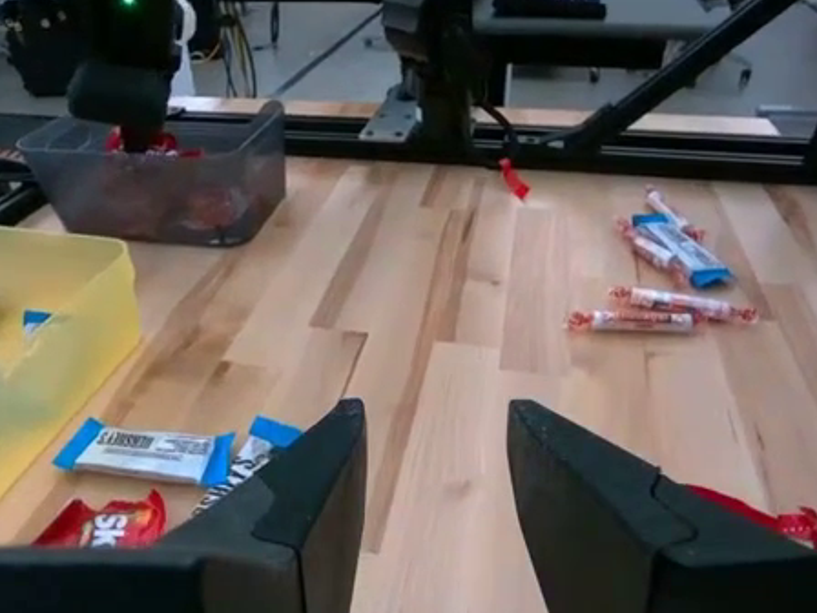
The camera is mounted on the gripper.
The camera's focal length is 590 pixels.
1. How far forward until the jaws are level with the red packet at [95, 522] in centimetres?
The red packet at [95, 522] lies ahead of the gripper tips, along the gripper axis, by 13.0 centimetres.
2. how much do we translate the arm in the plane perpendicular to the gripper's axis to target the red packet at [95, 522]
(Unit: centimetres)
In the plane normal to the approach direction, the tool must move to align with the red packet at [95, 522] by 14.6 centimetres to the left and 12.8 centimetres down.
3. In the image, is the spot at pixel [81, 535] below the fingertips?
Yes.
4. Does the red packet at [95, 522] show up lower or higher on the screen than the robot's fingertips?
The red packet at [95, 522] is lower in the photo.
